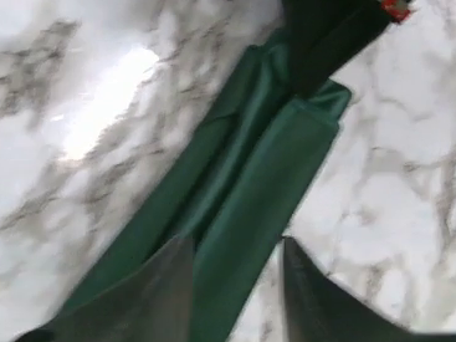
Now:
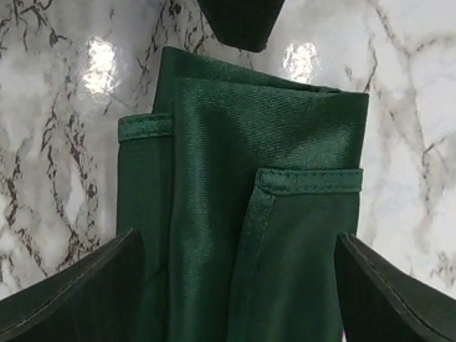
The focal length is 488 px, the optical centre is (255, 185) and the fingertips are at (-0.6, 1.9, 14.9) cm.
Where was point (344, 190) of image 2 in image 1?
[330, 128]
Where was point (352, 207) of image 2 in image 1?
[333, 139]
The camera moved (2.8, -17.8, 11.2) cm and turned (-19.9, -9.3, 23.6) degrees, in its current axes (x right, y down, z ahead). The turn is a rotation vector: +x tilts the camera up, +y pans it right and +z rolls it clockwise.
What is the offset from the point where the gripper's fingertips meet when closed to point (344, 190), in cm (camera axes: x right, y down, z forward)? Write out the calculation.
In image 1: (330, 128)
Lens distortion: small
With the camera's turn undone = (330, 128) rotated by (19.9, 9.3, -23.6) degrees = (354, -109)
Shift in y = -109 − 190 = -299 px
Pixels from centre = -109 − 185 = -294 px
Depth = (focal length × move down − pixels from centre × move ahead) ÷ shift = (488 × (-17.8) − (-294) × 11.2) ÷ (-299) = (-8686.4 − (-3292.8)) ÷ (-299) = -5393.6 ÷ (-299) = 18.0 cm
Right of the camera = (x − centre x) × depth ÷ focal length = (344 − 255) × 18.0 ÷ 488 = 3.3 cm
Down from the camera = (y − centre y) × depth ÷ focal length = (190 − 185) × 18.0 ÷ 488 = 0.2 cm
Offset = (right, down, depth) − fingertips = (3.3, 0.2, 18.0) − (-0.6, 1.9, 14.9) = (3.9, -1.7, 3.1) cm
Between the fingers? no
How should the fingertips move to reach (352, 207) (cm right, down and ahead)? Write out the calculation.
In image 1: (333, 139)
Lens distortion: small
With the camera's turn undone = (333, 139) rotated by (19.9, 9.3, -23.6) degrees = (362, -98)
Shift in y = -98 − 207 = -305 px
Pixels from centre = -98 − 185 = -283 px
Depth = (focal length × move down − pixels from centre × move ahead) ÷ shift = (488 × (-17.8) − (-283) × 11.2) ÷ (-305) = (-8686.4 − (-3169.6)) ÷ (-305) = -5516.8 ÷ (-305) = 18.1 cm
Right of the camera = (x − centre x) × depth ÷ focal length = (352 − 255) × 18.1 ÷ 488 = 3.6 cm
Down from the camera = (y − centre y) × depth ÷ focal length = (207 − 185) × 18.1 ÷ 488 = 0.8 cm
Offset = (right, down, depth) − fingertips = (3.6, 0.8, 18.1) − (-0.6, 1.9, 14.9) = (4.2, -1.1, 3.2) cm
Between the fingers? no
